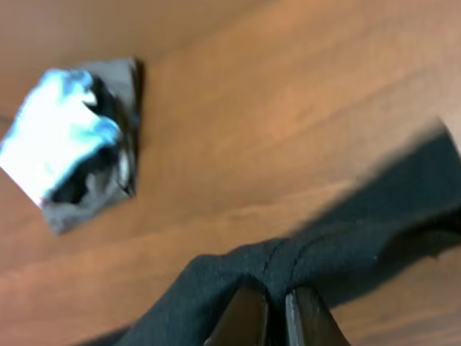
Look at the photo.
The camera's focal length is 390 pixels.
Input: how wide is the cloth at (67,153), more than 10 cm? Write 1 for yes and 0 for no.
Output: 1
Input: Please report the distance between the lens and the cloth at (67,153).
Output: 67.4 cm
